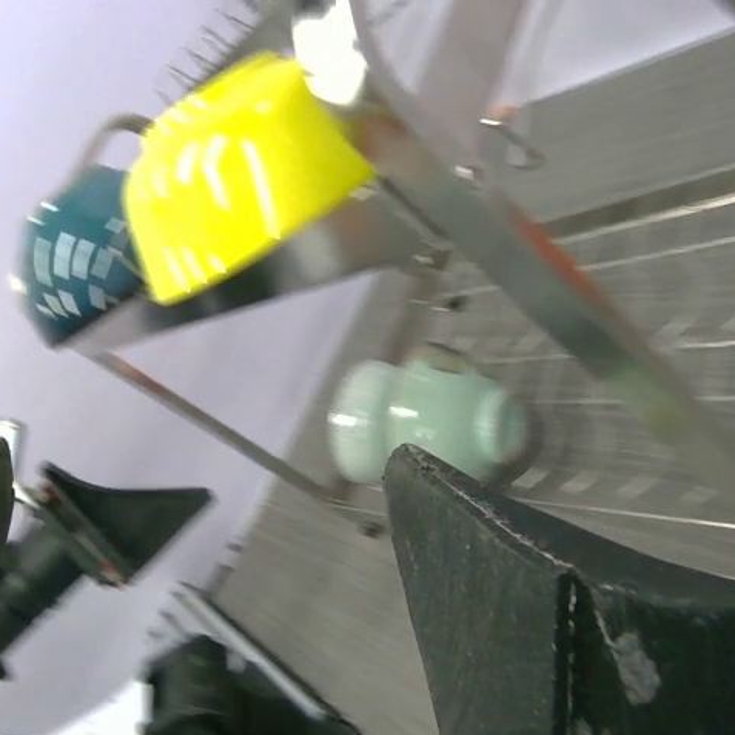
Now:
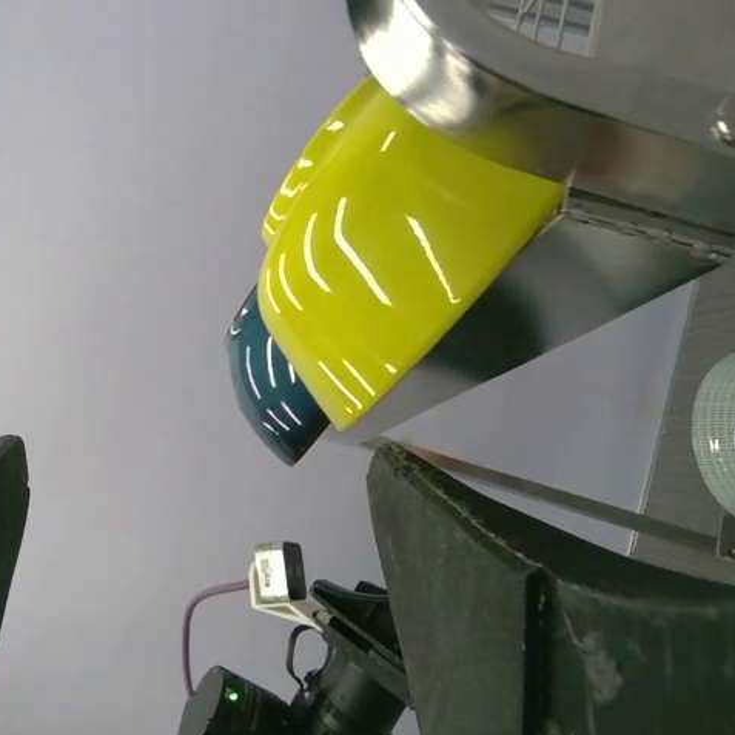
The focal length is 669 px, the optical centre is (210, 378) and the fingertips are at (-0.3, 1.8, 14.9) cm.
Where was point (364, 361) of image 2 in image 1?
[202, 254]
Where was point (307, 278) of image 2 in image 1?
[177, 182]
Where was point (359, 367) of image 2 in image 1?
[197, 258]
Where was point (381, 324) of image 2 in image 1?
[221, 232]
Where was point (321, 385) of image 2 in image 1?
[157, 265]
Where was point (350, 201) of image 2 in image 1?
[226, 140]
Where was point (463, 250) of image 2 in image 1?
[290, 199]
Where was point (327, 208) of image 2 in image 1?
[203, 139]
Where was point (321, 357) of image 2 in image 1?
[168, 242]
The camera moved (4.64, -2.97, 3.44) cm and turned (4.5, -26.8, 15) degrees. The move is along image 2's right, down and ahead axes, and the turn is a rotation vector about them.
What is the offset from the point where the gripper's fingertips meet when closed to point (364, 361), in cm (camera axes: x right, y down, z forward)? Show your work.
Match in image 1: (202, 254)
Lens distortion: small
Corrected for the turn = (202, 254) rotated by (-4.5, 26.8, -15) degrees = (502, 261)
Shift in x = 502 - 364 = 138 px
Pixels from centre = 502 - 210 = 292 px
Depth = (focal length * move right - pixels from centre * move ahead) / shift = (669 * 4.64 - 292 * 3.44) / 138 = (3104.16 - 1004.48) / 138 = 2099.68 / 138 = 15.2 cm
Right of the camera = (x - centre x) * depth / focal length = (364 - 210) * 15.2 / 669 = 3.5 cm
Down from the camera = (y - centre y) * depth / focal length = (361 - 378) * 15.2 / 669 = -0.4 cm
From the fingertips = (right, down, depth) - fingertips = (3.5, -0.4, 15.2) - (-0.3, 1.8, 14.9) = (3.8, -2.2, 0.3) cm
Between the fingers? no
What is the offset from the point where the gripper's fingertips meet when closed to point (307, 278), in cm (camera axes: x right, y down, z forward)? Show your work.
Match in image 1: (177, 182)
Lens distortion: small
Corrected for the turn = (177, 182) rotated by (-4.5, 26.8, -15) degrees = (453, 199)
Shift in x = 453 - 307 = 146 px
Pixels from centre = 453 - 210 = 243 px
Depth = (focal length * move right - pixels from centre * move ahead) / shift = (669 * 4.64 - 243 * 3.44) / 146 = (3104.16 - 835.92) / 146 = 2268.24 / 146 = 15.5 cm
Right of the camera = (x - centre x) * depth / focal length = (307 - 210) * 15.5 / 669 = 2.2 cm
Down from the camera = (y - centre y) * depth / focal length = (278 - 378) * 15.5 / 669 = -2.3 cm
From the fingertips = (right, down, depth) - fingertips = (2.2, -2.3, 15.5) - (-0.3, 1.8, 14.9) = (2.5, -4.1, 0.6) cm
Between the fingers? no
